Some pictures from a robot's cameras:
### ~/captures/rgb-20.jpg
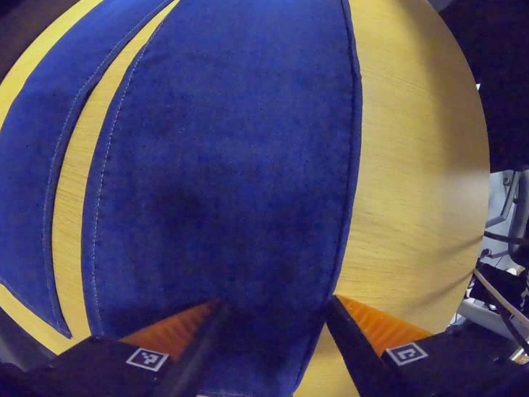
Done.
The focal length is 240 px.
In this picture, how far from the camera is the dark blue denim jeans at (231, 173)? 5.4 inches
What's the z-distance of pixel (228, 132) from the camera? 5.4 inches
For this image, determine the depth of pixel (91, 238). 5.2 inches
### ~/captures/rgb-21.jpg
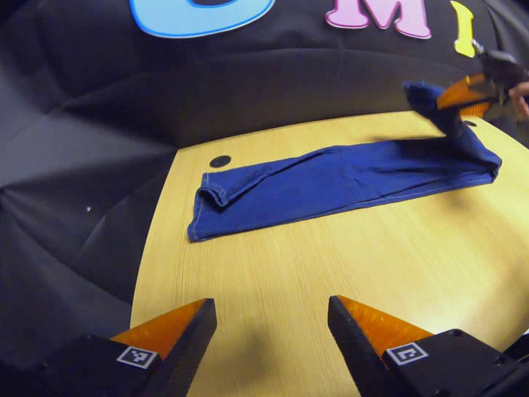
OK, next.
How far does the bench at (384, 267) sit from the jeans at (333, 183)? 7.7 inches
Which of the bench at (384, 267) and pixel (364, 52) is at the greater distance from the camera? pixel (364, 52)
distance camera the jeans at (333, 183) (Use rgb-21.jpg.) 16.0 inches
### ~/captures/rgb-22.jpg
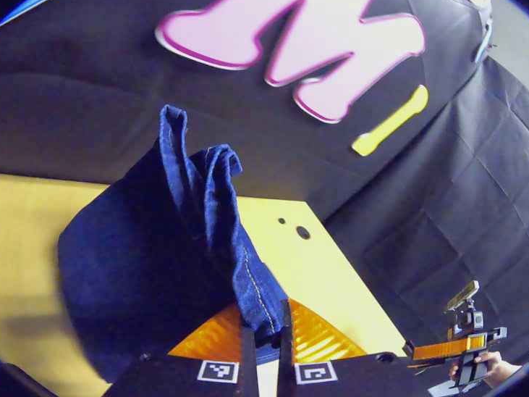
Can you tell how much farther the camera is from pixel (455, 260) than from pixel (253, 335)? 23.6 inches
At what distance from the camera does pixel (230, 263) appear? 4.8 inches
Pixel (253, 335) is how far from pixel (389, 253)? 39.5 inches
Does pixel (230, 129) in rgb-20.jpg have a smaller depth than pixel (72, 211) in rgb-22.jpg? yes
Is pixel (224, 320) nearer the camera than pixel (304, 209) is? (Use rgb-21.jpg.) yes
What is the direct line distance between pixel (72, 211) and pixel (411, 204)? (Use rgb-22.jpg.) 42.8 inches
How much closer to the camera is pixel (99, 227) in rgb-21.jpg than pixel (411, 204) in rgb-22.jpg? 14.1 inches
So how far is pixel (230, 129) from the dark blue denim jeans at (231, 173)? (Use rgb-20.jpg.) 1.3 inches
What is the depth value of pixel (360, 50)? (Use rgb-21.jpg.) 16.1 inches
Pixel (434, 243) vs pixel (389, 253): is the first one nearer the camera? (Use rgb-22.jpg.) yes
